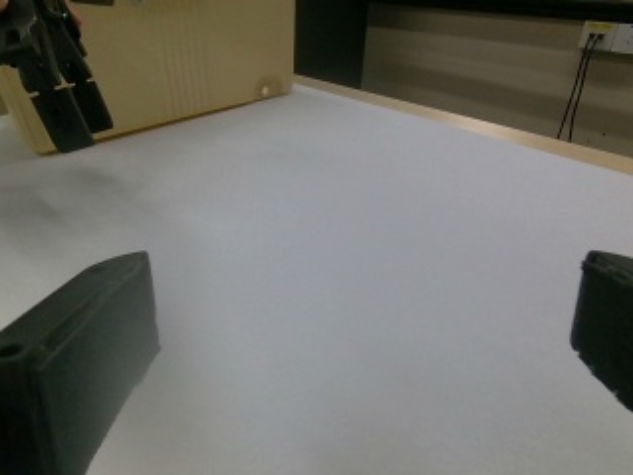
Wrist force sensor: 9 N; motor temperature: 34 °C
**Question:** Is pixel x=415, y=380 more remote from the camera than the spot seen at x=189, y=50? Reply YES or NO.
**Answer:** NO

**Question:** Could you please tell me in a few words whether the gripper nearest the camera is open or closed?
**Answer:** It is open.

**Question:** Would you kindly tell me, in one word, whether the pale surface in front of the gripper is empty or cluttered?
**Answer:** Empty

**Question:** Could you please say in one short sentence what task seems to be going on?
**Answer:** No clear task is visible, as the gripper is just held over a mostly bare pale surface.

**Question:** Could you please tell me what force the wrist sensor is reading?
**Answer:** 9 N

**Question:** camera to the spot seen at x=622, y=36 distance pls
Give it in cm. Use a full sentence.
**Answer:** The spot seen at x=622, y=36 has a depth from the camera of 116.4 cm.

